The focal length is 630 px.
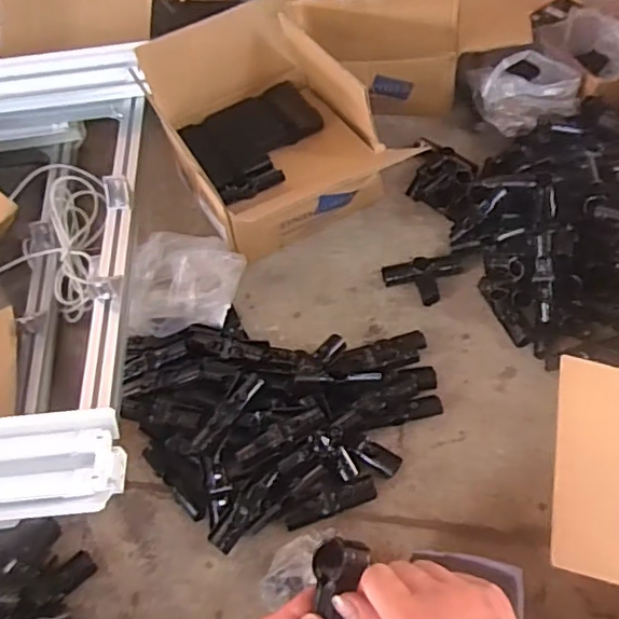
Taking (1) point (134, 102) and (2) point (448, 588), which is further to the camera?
(1) point (134, 102)

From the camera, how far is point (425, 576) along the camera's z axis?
16.86 inches

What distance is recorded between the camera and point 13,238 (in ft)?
3.983

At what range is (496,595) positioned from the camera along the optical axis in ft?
1.358

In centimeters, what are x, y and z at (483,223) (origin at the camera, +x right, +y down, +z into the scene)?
(29.5, -14.5, 107.1)

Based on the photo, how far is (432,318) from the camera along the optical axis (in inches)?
40.34

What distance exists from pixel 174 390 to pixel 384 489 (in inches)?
14.17

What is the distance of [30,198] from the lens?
124.6 cm

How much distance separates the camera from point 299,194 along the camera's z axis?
1.062m

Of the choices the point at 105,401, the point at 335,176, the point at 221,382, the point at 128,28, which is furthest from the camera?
the point at 128,28

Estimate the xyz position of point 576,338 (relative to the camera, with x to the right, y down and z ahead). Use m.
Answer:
(0.400, 0.043, 0.946)

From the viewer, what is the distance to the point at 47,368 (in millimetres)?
1034

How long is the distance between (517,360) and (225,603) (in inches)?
21.61

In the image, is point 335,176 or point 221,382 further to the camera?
point 335,176

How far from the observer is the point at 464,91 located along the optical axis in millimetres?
1347

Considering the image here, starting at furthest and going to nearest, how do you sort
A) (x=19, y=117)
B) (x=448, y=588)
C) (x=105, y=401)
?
(x=19, y=117) → (x=105, y=401) → (x=448, y=588)

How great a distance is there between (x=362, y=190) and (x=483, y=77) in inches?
13.91

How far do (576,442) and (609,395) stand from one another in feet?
0.250

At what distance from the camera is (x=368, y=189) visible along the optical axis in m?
1.135

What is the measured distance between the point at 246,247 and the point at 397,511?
20.19 inches

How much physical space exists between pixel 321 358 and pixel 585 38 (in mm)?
906

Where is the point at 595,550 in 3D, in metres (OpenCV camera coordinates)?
(0.302, 0.254, 0.665)

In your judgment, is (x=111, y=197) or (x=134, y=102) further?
(x=134, y=102)
